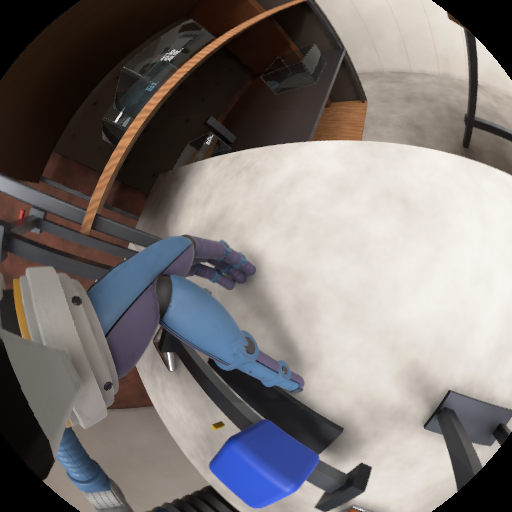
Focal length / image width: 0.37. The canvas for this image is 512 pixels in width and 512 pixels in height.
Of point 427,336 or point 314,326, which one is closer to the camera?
point 427,336

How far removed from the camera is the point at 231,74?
1000 millimetres

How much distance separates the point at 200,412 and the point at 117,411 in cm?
204.7

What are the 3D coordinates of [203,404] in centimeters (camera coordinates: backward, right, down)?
(-22.2, -8.3, 23.4)

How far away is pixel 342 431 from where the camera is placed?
0.106 meters

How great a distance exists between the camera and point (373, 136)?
94.4 centimetres

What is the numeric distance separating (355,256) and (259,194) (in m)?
0.165

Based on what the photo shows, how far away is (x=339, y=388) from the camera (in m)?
0.131

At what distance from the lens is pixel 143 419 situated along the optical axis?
114.6cm

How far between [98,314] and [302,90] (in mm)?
1098

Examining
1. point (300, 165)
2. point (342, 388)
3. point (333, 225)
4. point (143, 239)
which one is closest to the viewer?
point (342, 388)

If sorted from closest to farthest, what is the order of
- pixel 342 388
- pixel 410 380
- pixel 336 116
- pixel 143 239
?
pixel 410 380
pixel 342 388
pixel 143 239
pixel 336 116

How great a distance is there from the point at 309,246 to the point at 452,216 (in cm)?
15.8

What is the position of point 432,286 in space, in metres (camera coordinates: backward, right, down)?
(-0.107, 0.149, 0.026)

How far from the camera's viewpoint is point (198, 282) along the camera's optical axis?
0.299 metres

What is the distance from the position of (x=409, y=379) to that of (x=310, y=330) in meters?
0.110

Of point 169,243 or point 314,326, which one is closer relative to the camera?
point 169,243

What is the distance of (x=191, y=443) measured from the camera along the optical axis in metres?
0.211

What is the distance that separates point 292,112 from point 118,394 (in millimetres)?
2496

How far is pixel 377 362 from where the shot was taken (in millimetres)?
119

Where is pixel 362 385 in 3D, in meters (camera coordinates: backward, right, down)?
(-0.119, 0.095, 0.115)

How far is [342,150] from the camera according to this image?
0.640ft

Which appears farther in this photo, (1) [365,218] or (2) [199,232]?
(2) [199,232]
